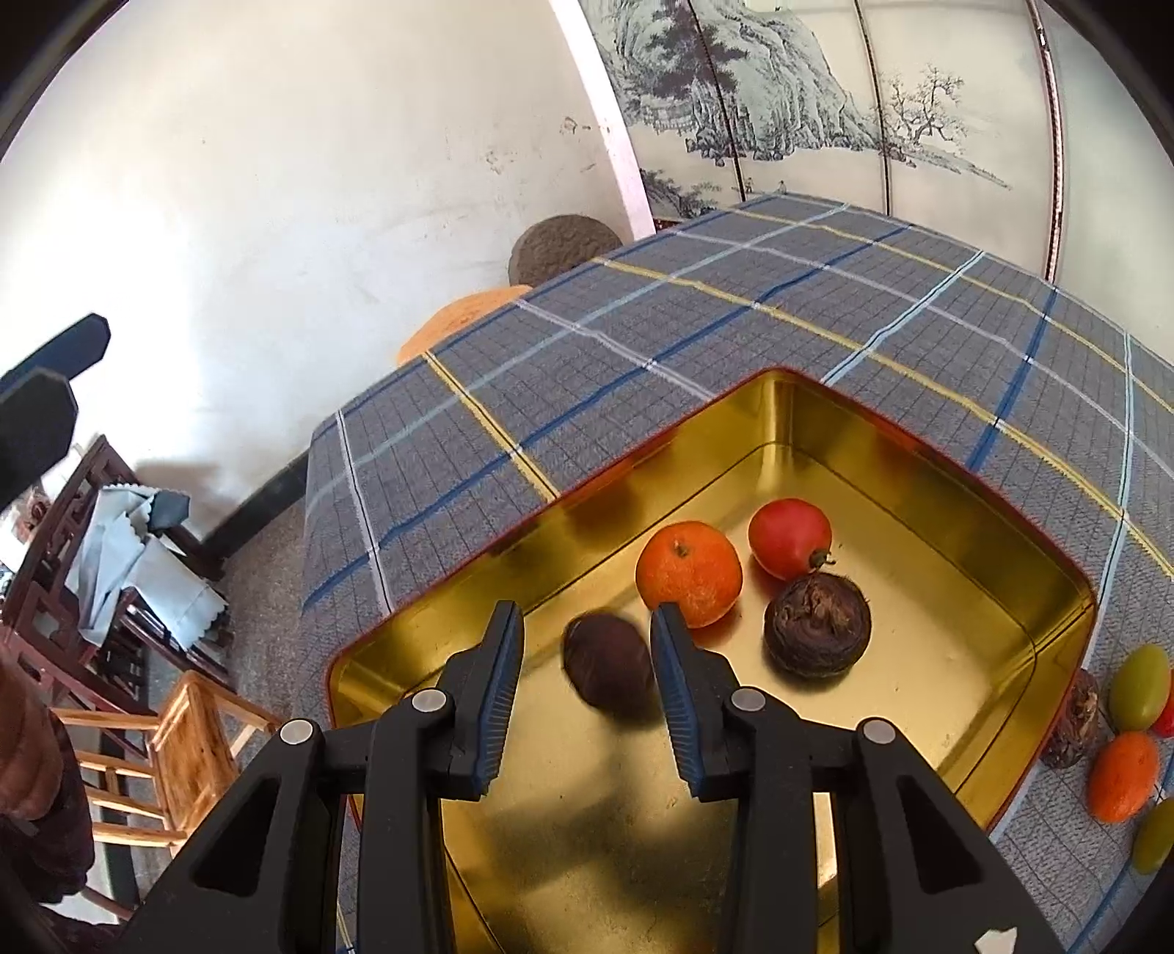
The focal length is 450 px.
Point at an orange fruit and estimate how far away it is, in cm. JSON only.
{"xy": [690, 568], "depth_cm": 15.3}
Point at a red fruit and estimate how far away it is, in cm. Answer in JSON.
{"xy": [789, 534], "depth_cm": 15.6}
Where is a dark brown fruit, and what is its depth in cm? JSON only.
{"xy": [817, 634], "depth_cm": 13.0}
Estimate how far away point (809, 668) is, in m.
0.132
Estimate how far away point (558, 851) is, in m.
0.125
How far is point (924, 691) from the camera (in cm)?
12.0
